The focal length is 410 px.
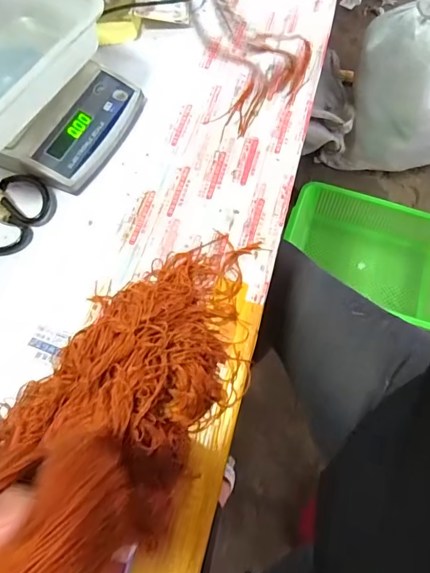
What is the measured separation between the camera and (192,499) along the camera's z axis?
1.521 ft

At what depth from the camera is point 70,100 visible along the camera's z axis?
57.2cm

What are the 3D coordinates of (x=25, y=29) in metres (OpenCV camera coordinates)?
(-0.285, -0.389, 0.603)

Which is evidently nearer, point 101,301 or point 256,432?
point 101,301

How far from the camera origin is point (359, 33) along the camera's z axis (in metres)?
1.494

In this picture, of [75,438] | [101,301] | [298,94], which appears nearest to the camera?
[75,438]

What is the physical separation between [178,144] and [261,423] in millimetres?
722

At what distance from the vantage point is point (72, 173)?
22.19 inches

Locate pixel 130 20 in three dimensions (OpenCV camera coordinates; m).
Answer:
(-0.151, -0.468, 0.674)

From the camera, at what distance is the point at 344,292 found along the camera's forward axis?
63.2 cm

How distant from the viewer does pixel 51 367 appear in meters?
0.522

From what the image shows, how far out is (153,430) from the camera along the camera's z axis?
1.488 ft

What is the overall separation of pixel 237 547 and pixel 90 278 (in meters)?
0.781

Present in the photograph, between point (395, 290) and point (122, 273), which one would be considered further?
point (395, 290)

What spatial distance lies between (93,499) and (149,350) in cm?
21.2

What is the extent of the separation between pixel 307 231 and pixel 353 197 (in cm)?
17.8

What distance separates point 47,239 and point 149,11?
41.7cm

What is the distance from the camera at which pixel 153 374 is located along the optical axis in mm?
452

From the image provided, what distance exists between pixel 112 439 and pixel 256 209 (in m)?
0.300

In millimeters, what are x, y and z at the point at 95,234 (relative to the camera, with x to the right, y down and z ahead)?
(-152, -74, 567)

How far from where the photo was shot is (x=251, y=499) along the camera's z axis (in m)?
1.046

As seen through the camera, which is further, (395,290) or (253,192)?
(395,290)

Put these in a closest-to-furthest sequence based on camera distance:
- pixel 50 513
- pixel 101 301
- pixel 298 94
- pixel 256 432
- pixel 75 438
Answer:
1. pixel 50 513
2. pixel 75 438
3. pixel 101 301
4. pixel 298 94
5. pixel 256 432
